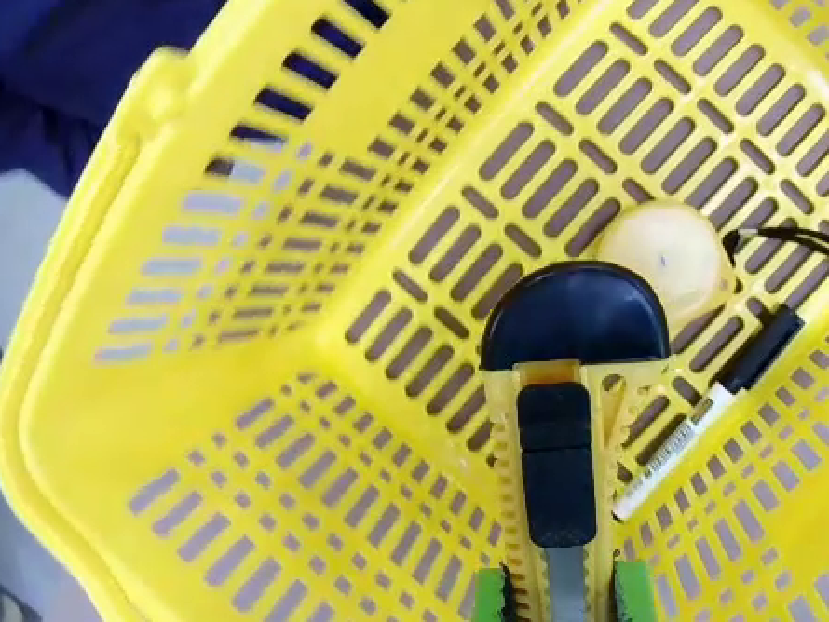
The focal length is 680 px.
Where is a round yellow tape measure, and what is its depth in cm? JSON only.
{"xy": [665, 259], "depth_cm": 29.0}
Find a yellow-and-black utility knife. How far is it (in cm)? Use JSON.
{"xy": [557, 455], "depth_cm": 12.4}
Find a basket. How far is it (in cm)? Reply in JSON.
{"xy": [203, 324], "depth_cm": 23.1}
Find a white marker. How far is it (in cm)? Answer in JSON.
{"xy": [706, 414], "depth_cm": 32.1}
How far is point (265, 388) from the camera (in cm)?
28.7
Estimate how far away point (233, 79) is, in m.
0.14
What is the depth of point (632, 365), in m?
0.12
